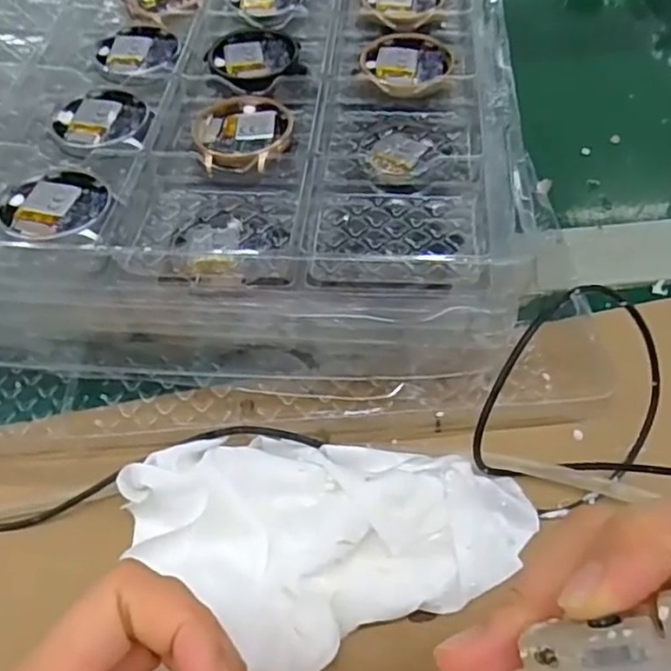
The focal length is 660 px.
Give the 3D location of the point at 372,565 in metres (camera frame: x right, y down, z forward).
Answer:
(0.013, 0.083, 0.236)

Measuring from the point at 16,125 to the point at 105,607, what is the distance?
0.762 feet

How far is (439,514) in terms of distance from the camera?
238 millimetres

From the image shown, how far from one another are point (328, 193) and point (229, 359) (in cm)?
8.7

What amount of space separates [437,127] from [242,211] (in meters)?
0.101

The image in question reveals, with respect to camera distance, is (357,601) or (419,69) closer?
(357,601)

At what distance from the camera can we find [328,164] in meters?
0.285

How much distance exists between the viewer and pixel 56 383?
29.3 cm

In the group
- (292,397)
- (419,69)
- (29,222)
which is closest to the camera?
(29,222)

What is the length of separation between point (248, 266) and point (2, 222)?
9.7 centimetres

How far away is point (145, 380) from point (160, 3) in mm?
210

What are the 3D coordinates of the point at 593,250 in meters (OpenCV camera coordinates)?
(0.131, -0.043, 0.336)

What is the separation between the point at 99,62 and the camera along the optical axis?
0.329 meters

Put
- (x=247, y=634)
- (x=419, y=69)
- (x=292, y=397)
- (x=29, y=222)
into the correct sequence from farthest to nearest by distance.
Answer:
(x=419, y=69)
(x=292, y=397)
(x=29, y=222)
(x=247, y=634)

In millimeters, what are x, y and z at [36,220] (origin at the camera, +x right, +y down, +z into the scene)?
(-117, -45, 258)

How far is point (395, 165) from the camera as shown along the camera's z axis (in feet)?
0.943

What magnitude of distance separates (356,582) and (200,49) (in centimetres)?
26.2

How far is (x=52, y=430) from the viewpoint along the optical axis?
0.281m

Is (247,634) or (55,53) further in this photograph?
(55,53)

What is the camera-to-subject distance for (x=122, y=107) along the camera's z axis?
304 millimetres

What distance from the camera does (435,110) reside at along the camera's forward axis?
0.309 metres

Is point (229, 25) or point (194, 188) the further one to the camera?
point (229, 25)

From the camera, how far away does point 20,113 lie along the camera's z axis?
308 mm
